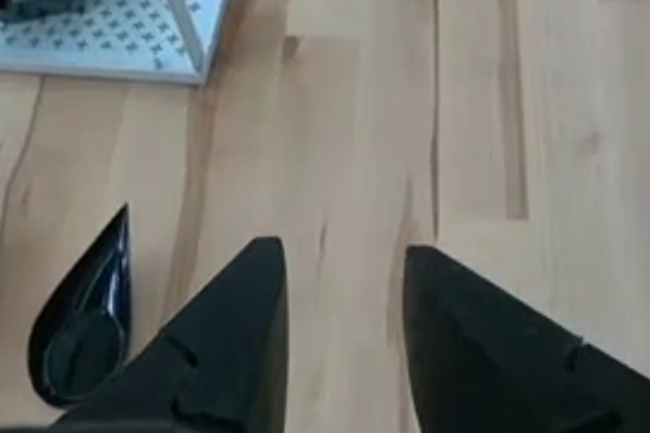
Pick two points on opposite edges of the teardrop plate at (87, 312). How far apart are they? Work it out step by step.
True size ≈ 4.2 cm
Edge pixels: (58, 285), (129, 333)
Apparent size = √((129 - 58)² + (333 - 285)²) = 86 px
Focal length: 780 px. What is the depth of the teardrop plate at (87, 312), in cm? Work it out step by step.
Depth = focal length × true size / apparent size = 780 × 4.2 / 86 = 38.1 cm
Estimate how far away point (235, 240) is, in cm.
39.2
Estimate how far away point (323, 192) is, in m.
0.398
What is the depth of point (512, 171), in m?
0.389
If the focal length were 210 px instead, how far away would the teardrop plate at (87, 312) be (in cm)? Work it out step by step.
Depth = focal length × true size / apparent size = 210 × 4.2 / 86 = 10.3 cm
